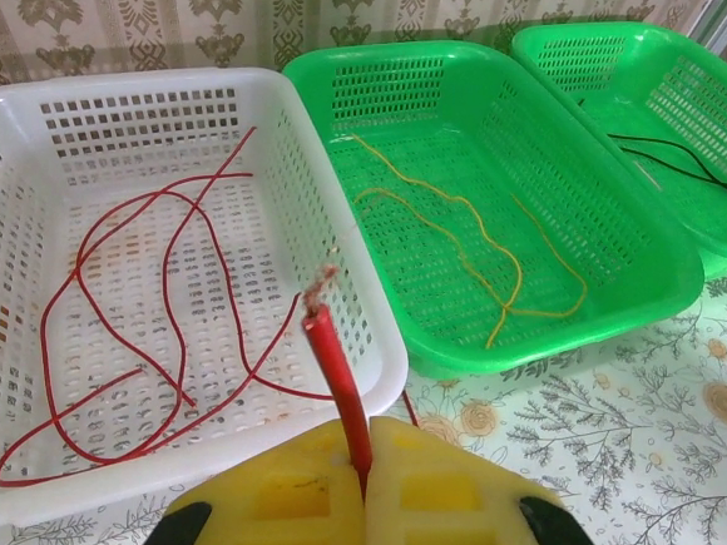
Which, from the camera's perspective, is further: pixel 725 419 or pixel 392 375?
pixel 725 419

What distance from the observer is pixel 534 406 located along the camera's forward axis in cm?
39.1

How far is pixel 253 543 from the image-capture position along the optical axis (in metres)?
0.060

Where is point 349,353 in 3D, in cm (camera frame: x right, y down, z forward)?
(-1.0, 5.6, 33.5)

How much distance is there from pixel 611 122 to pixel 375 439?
0.695 m

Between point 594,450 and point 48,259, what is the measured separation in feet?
1.529

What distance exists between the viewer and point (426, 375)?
1.240 feet

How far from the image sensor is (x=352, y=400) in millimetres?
71

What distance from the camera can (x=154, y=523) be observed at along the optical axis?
30.8 centimetres

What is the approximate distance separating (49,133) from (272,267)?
227 mm

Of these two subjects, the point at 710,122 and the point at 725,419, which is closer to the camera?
the point at 725,419

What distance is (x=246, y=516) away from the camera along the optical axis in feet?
0.206

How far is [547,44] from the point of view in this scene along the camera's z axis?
0.596 metres

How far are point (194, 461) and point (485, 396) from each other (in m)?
0.238

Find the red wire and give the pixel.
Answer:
(335,378)

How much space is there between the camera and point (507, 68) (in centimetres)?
52.9

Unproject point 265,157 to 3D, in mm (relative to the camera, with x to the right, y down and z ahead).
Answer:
(-97, -114, 480)

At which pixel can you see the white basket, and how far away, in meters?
(26,115), 0.400 meters
